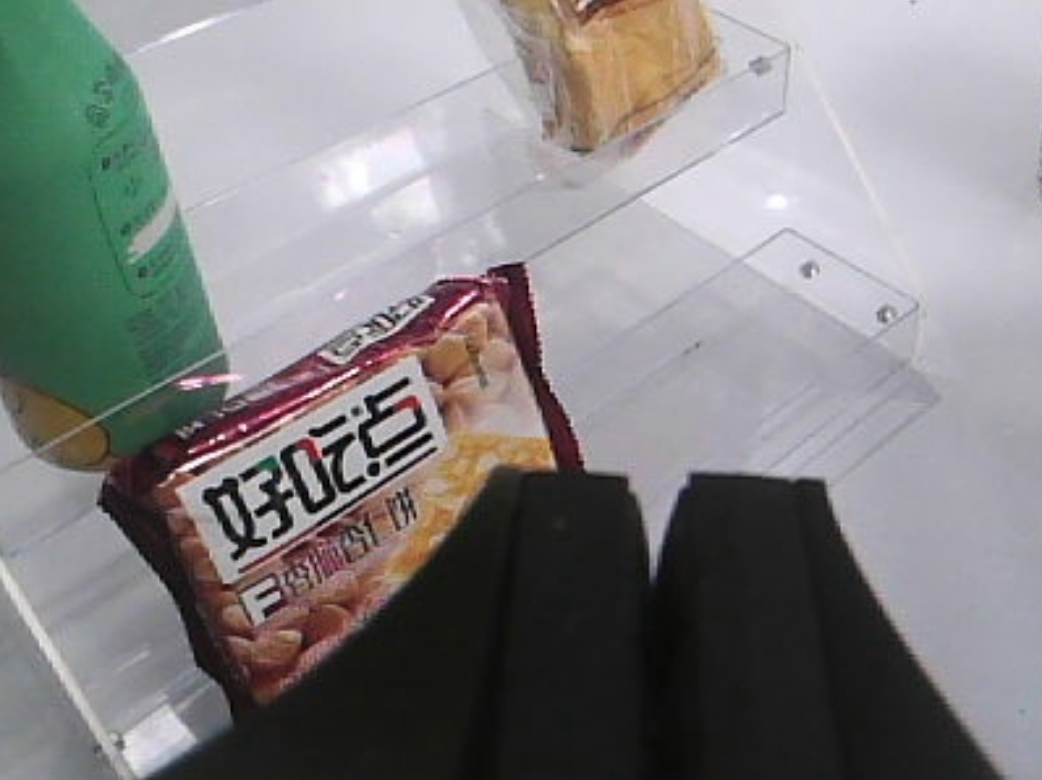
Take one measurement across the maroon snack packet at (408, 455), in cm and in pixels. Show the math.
True span ≈ 13.1 cm
Opposite edges: (172, 594), (543, 377)
Span in pixels = √((543 - 172)² + (594 - 377)²) = 430 px
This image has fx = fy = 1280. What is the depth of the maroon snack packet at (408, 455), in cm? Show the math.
Depth = focal length × true span / span in pixels = 1280 × 13.1 / 430 = 39.0 cm
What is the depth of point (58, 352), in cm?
36.1
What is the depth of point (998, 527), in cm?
49.6
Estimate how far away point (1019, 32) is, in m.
0.79
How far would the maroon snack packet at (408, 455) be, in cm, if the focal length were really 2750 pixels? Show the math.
Depth = focal length × true span / span in pixels = 2750 × 13.1 / 430 = 83.8 cm
